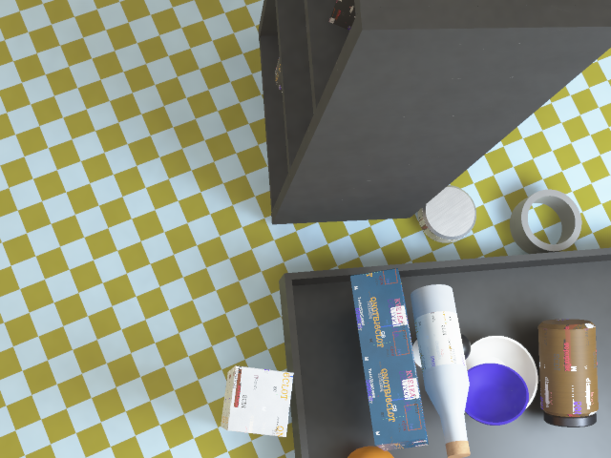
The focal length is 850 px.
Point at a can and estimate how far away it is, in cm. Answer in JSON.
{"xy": [448, 215], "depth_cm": 128.1}
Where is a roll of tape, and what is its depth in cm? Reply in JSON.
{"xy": [562, 211], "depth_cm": 132.3}
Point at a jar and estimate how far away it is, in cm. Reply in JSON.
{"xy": [568, 372], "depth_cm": 119.9}
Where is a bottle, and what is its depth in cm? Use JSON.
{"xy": [443, 362], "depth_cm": 113.6}
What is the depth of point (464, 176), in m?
1.335
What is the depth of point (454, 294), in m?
1.291
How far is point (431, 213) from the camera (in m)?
1.278
